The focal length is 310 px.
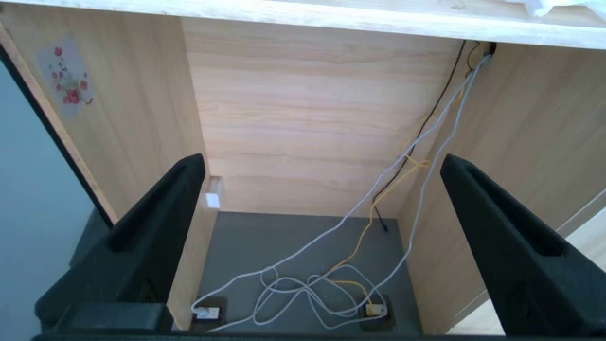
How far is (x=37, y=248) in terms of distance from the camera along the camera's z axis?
3.893ft

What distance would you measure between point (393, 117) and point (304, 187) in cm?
40.1

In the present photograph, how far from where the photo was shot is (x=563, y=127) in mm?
576

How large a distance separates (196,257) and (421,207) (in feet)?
2.458

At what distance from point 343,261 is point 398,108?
0.565 metres

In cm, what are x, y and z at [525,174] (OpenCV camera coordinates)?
(45.0, -1.5, 65.7)

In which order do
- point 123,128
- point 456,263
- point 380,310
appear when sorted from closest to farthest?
point 123,128 < point 456,263 < point 380,310

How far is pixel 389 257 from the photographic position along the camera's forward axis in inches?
47.07

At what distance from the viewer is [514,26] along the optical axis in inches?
11.79

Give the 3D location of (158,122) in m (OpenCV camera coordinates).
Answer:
(-0.302, -0.125, 0.686)

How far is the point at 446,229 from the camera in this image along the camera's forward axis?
0.937m

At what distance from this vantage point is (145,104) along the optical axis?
62.2 centimetres

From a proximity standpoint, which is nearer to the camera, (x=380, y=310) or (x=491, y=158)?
(x=491, y=158)

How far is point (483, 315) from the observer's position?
0.823 metres

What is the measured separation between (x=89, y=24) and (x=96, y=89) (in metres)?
0.087

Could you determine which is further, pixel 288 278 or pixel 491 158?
pixel 288 278

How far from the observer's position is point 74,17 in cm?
42.3

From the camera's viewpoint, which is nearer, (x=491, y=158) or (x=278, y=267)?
(x=491, y=158)

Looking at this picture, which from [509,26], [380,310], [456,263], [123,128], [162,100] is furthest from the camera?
[380,310]

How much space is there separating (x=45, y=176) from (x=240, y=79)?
3.288 feet

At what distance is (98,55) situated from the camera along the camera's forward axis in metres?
0.472

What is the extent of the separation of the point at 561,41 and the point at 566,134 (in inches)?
13.43

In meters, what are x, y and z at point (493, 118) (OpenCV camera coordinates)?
(0.445, -0.146, 0.754)
